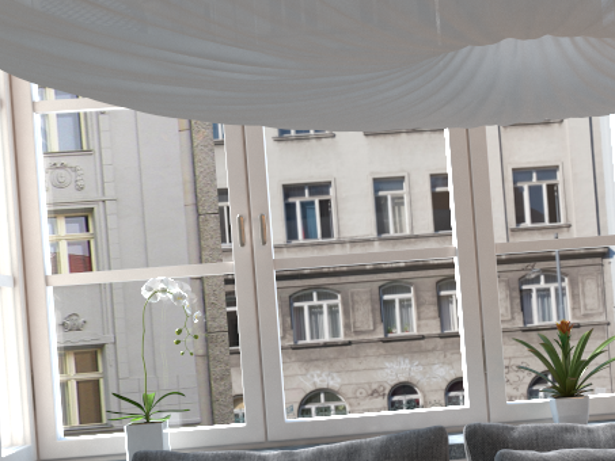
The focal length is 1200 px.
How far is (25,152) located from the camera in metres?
3.75

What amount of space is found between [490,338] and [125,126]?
194 ft

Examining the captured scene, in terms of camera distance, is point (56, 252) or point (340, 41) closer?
point (340, 41)

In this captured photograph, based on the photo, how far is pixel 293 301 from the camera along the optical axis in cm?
6042

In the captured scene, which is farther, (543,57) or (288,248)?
(288,248)

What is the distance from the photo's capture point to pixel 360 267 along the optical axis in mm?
59662

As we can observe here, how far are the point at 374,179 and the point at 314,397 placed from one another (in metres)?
11.3

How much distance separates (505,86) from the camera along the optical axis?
1.53 metres

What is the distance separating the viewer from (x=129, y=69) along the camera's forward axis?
1.28 m

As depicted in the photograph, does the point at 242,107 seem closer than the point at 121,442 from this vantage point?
Yes

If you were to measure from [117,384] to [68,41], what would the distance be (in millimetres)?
60733

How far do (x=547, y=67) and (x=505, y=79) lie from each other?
0.06 metres

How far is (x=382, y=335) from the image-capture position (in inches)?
2323

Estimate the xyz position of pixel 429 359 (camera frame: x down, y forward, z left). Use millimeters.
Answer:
(6329, 58103, -5961)

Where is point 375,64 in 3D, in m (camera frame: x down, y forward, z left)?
(-0.17, 1.26, -0.07)

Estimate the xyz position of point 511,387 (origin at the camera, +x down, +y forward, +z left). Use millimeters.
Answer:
(7496, 56556, -9733)

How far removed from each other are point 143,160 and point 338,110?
60.6 m

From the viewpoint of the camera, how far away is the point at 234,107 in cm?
148

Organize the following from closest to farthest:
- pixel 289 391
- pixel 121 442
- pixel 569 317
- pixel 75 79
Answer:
pixel 75 79 < pixel 121 442 < pixel 569 317 < pixel 289 391

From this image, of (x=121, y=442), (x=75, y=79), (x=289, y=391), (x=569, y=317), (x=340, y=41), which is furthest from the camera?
(x=289, y=391)

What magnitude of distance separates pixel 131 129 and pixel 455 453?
2334 inches

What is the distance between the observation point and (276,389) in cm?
368

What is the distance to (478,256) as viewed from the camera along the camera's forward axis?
12.1 feet
